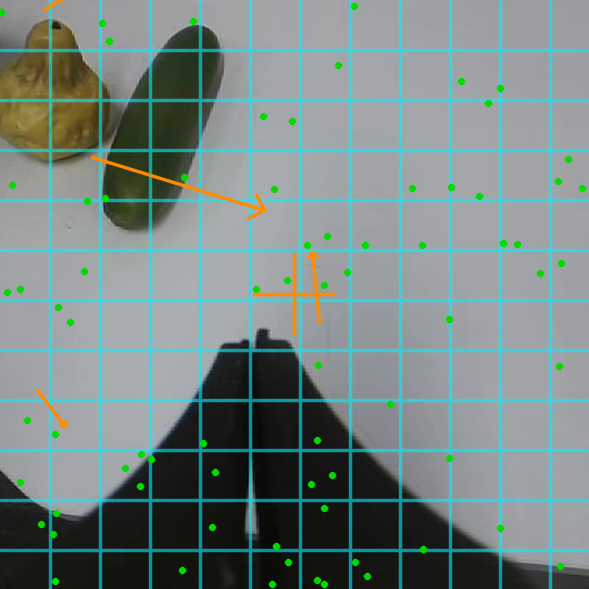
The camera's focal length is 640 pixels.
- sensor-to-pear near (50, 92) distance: 39.8 cm
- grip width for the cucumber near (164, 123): 5.3 cm
